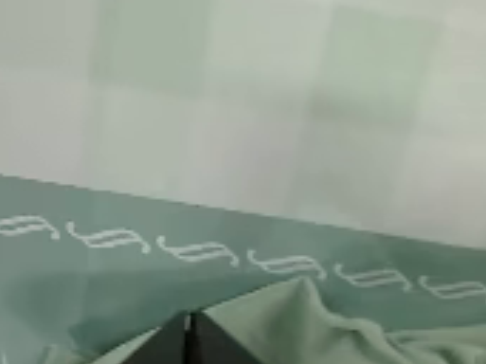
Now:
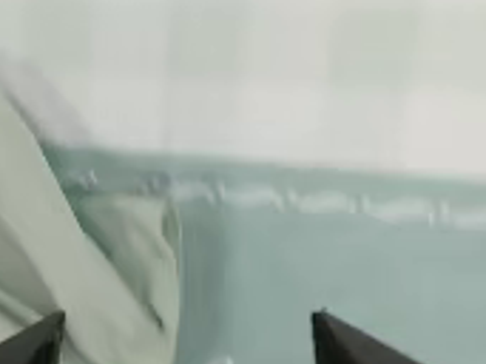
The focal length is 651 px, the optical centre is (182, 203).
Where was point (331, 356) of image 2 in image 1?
on the gripper
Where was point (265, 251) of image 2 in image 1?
hidden
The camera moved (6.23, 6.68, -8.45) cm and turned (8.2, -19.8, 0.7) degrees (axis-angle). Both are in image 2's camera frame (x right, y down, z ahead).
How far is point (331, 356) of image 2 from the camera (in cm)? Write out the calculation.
In image 1: it moves with the camera, so can't triangulate
Estimated depth: about 17.7 cm
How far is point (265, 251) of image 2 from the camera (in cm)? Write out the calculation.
In image 1: hidden, so can't triangulate
Estimated depth: about 34.4 cm
